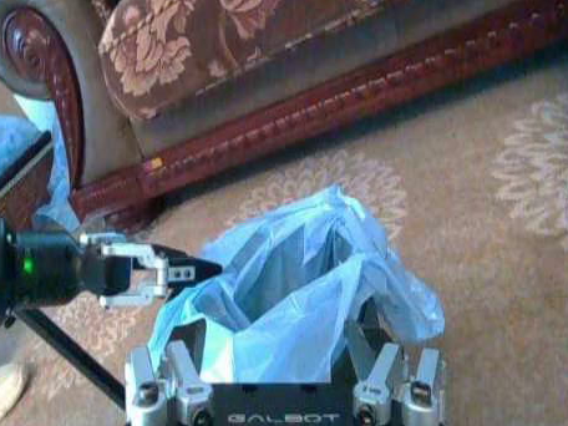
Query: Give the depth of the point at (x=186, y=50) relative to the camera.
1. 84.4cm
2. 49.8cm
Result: 1.
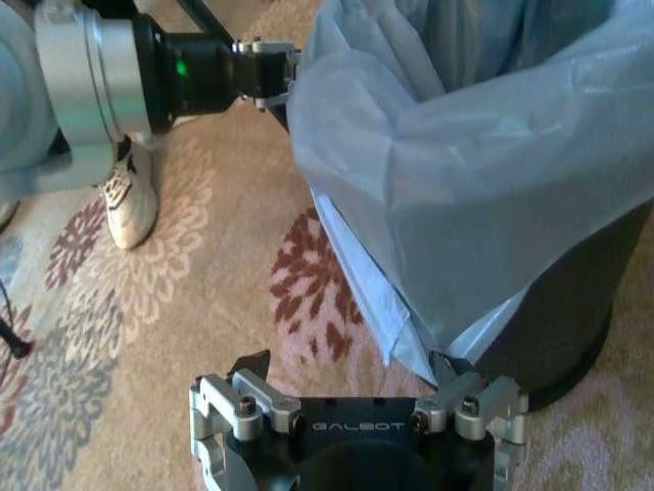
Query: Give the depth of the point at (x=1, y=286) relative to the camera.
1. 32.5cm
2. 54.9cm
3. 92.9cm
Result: 3.
